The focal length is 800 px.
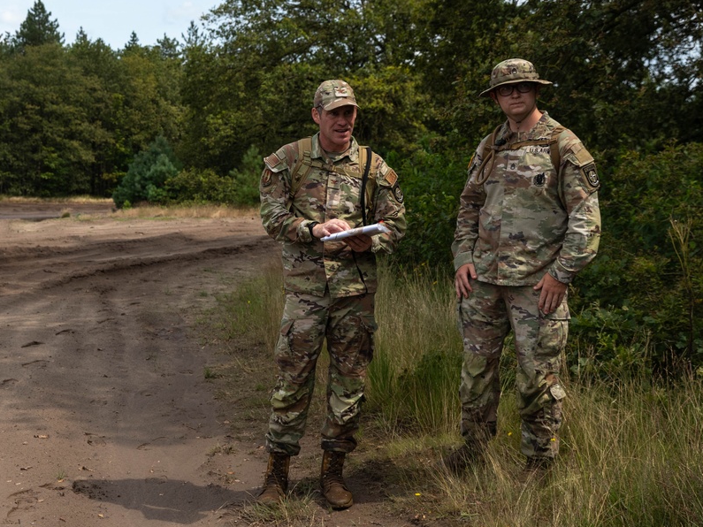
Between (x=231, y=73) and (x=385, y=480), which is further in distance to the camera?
(x=231, y=73)

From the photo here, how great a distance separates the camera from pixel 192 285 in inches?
508

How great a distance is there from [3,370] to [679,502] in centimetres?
595

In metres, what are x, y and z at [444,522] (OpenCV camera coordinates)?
(0.49, 1.36, 4.22)

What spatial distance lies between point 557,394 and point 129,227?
1952cm

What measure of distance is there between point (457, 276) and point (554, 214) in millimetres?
658

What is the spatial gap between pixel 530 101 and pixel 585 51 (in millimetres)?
4939

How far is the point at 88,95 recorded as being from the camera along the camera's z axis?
226 feet

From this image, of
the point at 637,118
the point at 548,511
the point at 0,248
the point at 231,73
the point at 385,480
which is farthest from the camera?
the point at 231,73

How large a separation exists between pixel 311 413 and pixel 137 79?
73321mm

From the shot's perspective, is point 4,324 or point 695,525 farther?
point 4,324

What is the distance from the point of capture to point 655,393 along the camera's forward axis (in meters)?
4.82

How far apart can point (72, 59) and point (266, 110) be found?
49705 mm

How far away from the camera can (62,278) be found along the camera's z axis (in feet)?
42.1

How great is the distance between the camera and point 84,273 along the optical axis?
13.4 metres

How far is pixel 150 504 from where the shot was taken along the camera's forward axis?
465cm

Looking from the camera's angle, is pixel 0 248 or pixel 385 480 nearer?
pixel 385 480

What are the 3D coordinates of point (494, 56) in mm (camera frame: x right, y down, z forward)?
(1642, -2377, 9127)

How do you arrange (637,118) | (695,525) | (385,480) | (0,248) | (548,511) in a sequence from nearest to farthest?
(695,525) < (548,511) < (385,480) < (637,118) < (0,248)

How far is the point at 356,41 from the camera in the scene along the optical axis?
31607mm

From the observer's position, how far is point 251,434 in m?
5.92

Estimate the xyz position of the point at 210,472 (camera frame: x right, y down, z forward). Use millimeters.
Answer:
(-915, 1353, 5176)

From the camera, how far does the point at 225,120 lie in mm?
33807
